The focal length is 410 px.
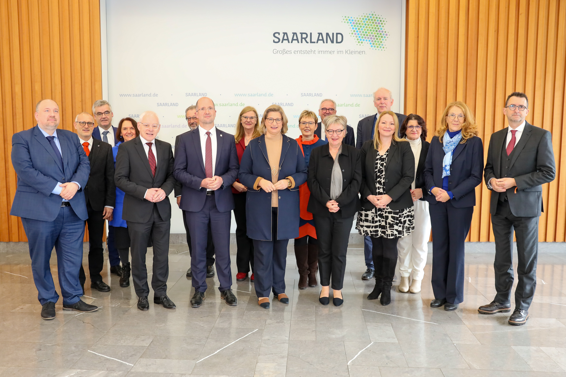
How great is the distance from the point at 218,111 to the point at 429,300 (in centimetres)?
392

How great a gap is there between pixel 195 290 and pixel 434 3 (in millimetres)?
5004

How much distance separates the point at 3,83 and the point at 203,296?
4.54 meters

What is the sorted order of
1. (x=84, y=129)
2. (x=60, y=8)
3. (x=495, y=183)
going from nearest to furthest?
(x=495, y=183)
(x=84, y=129)
(x=60, y=8)

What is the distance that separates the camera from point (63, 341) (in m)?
3.03

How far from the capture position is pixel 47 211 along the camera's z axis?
3.40 meters

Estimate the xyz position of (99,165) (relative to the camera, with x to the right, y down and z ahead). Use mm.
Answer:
(-1832, -228, 4117)

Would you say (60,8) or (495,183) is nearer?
(495,183)

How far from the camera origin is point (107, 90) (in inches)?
240

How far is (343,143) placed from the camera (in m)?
3.86

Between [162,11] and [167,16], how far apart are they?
0.35 feet

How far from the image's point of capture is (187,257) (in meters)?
5.66

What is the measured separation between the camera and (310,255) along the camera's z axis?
4.32 m

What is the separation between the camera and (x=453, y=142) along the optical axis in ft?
11.8

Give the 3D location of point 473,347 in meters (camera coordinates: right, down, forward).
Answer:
(1.36, 1.13, 2.95)

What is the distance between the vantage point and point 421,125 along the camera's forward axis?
4098 millimetres

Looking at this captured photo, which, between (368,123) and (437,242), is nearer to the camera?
(437,242)

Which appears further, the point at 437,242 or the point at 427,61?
the point at 427,61

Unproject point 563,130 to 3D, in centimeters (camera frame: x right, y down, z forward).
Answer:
(397, -82, 584)

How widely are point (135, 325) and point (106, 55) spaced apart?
4.32 m

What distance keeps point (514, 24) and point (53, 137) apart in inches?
233

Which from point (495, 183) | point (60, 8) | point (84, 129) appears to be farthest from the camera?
point (60, 8)

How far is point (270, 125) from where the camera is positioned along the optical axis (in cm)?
367
